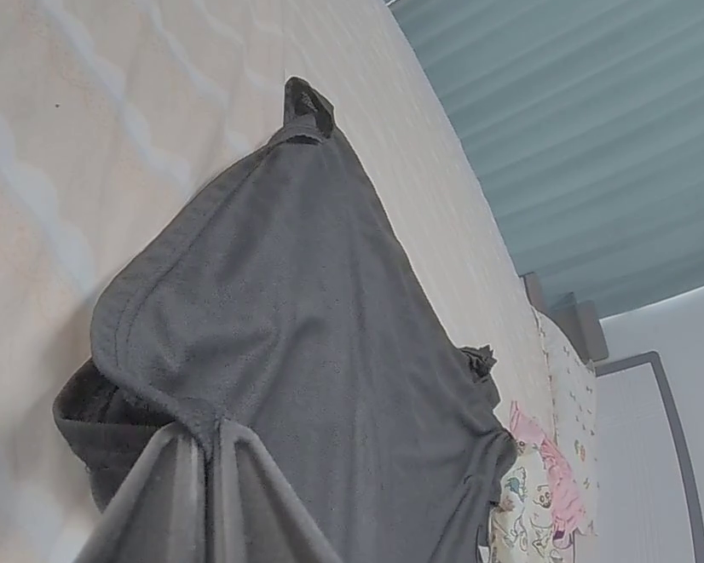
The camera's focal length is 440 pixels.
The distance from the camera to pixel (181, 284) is 0.185 m.
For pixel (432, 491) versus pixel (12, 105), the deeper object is pixel (432, 491).
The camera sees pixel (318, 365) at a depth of 0.267 m.
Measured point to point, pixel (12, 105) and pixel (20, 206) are 0.045 m apart.
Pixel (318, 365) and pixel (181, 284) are 0.109 m apart.
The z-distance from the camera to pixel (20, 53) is 0.134 m.
